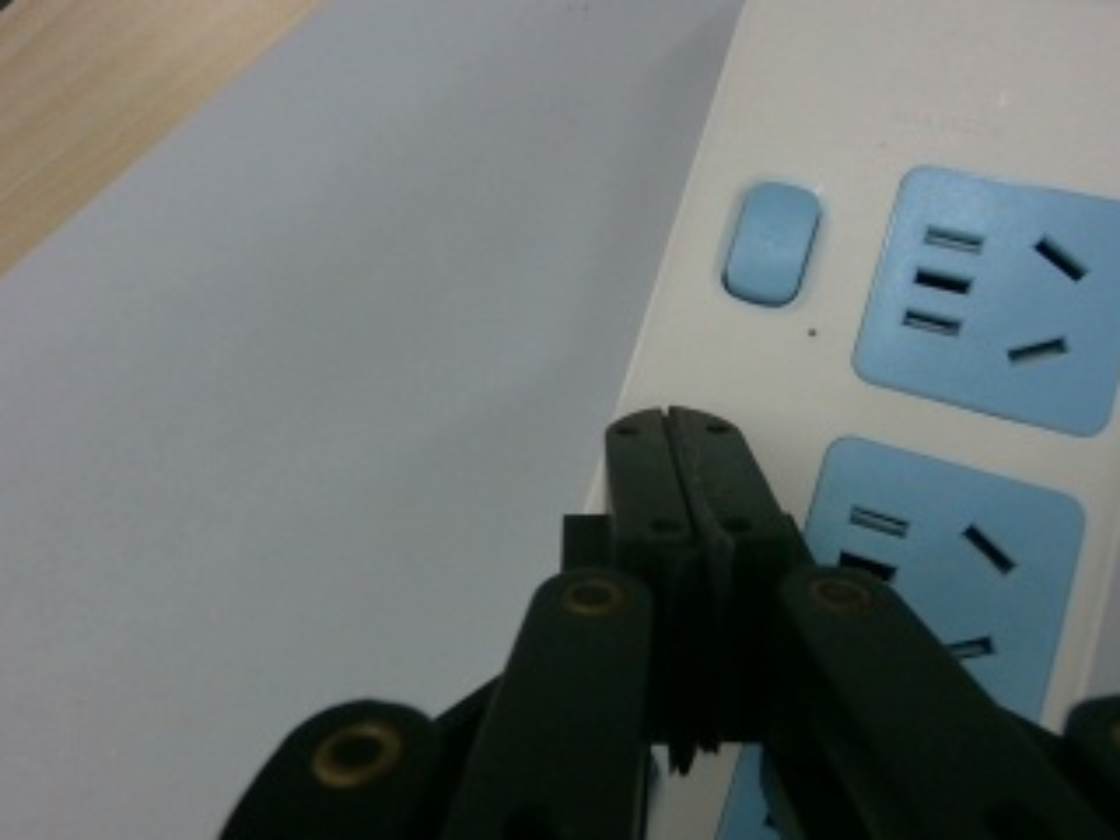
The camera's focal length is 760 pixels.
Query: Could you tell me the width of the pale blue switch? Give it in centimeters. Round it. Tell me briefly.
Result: Best guess: 1 cm.
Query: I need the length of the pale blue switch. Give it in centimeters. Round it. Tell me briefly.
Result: Around 2 cm long.
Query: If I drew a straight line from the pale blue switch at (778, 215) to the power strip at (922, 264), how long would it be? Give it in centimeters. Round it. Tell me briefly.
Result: They're about 2 cm apart.
